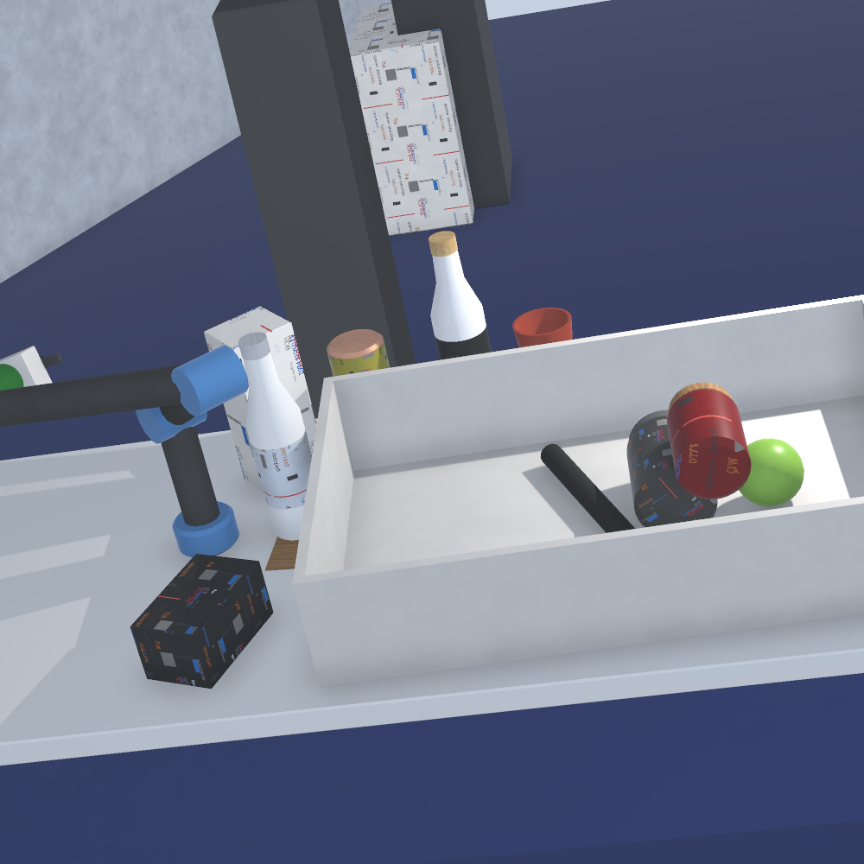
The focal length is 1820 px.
**distance camera pixel [810, 491]
Answer in feet.**
6.1 feet.

**Can you estimate how far pixel [810, 491] is from pixel [848, 540] in feet?**
0.7 feet.

**What's the depth to the jar at [708, 441] in feet?**
5.6 feet.

**Between pixel [334, 628] and the box at [202, 620], how far is it in feet?**
0.5 feet.

